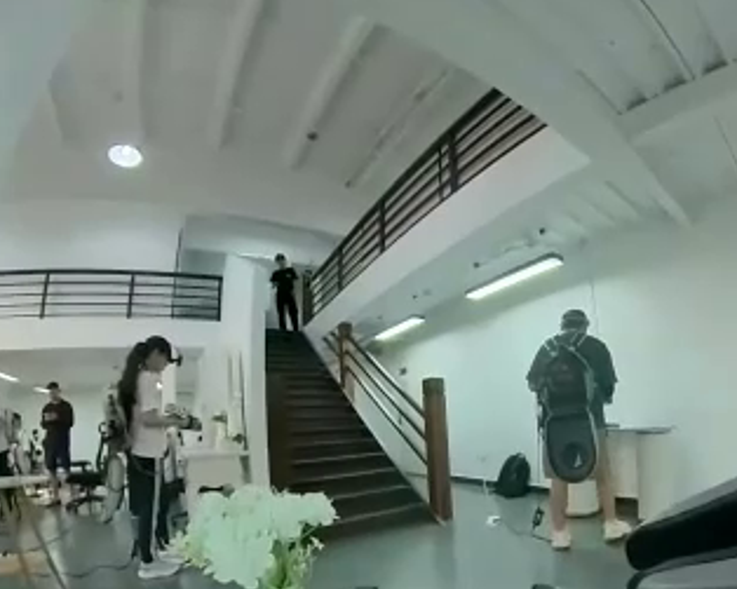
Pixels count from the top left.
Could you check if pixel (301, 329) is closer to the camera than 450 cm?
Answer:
no
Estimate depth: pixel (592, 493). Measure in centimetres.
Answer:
218.0 cm
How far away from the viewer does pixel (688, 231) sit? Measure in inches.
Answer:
90.7 in
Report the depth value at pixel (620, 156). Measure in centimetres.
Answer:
182.5 cm
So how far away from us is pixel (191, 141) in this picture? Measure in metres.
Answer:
6.929 m
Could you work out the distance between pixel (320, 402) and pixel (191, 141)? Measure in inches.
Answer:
225.0 in
